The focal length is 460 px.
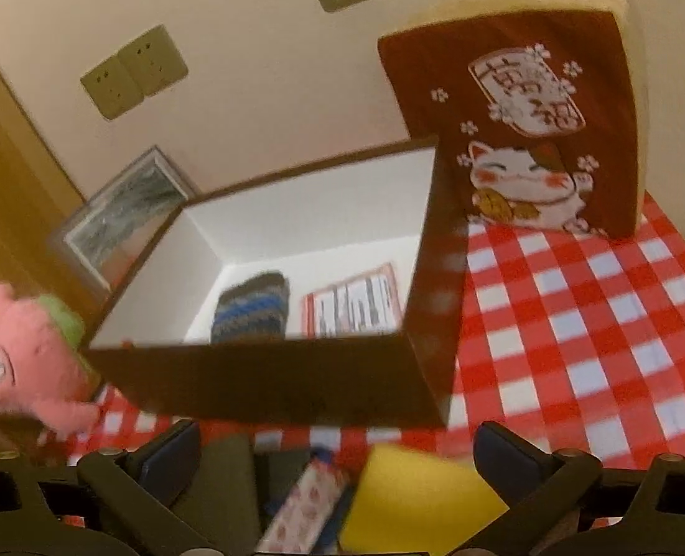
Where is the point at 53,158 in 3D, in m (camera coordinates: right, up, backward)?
(-0.510, 0.223, -0.694)

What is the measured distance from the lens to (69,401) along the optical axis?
0.49m

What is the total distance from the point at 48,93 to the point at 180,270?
422mm

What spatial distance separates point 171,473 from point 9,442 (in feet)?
1.46

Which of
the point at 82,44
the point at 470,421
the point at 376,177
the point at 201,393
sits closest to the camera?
the point at 470,421

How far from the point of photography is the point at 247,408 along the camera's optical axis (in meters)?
0.39

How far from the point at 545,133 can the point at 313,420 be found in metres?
0.32

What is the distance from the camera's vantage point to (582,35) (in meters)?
0.29

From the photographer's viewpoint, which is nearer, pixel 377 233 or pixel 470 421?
pixel 470 421

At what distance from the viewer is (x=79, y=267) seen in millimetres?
595

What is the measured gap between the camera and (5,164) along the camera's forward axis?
1.919 feet

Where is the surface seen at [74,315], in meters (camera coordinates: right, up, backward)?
(-0.354, -0.044, -0.541)

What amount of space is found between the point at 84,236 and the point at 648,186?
90.2cm

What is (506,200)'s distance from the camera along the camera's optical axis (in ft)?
1.47

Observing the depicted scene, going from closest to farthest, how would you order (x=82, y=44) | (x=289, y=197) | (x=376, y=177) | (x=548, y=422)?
(x=548, y=422) → (x=376, y=177) → (x=289, y=197) → (x=82, y=44)

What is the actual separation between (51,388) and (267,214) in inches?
13.44

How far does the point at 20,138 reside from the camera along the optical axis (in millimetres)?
623

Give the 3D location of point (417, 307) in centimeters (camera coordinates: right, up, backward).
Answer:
(4.8, -1.8, -29.3)

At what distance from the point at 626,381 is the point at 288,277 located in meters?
0.39

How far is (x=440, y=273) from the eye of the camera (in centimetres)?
35.5

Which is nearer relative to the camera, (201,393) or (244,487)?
(244,487)

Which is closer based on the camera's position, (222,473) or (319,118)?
(222,473)

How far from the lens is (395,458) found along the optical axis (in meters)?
0.27
